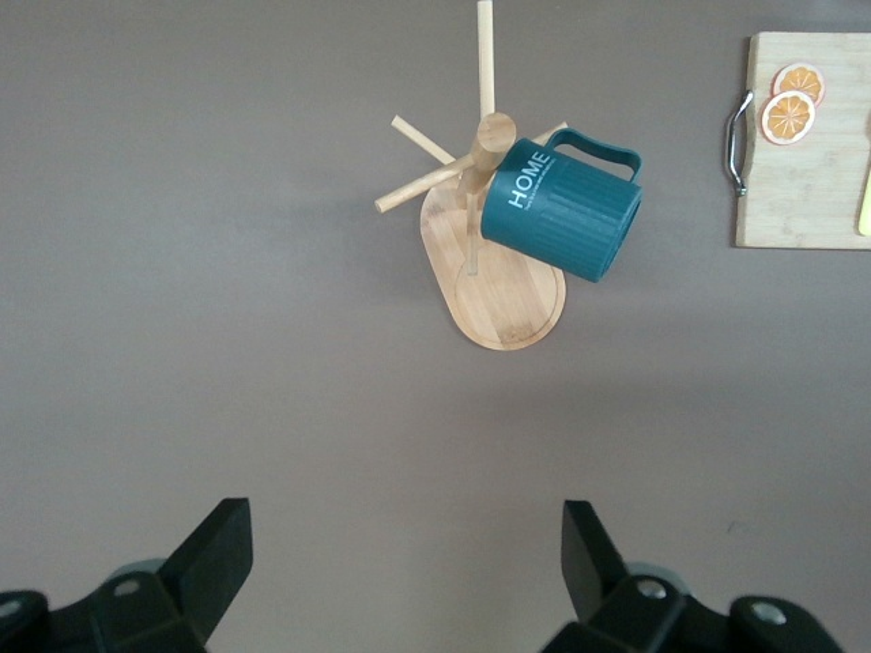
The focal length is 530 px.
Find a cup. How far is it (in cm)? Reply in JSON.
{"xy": [554, 207], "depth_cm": 36.8}
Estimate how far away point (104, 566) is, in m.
0.649
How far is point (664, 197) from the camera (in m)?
0.618
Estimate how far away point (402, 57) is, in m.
0.593
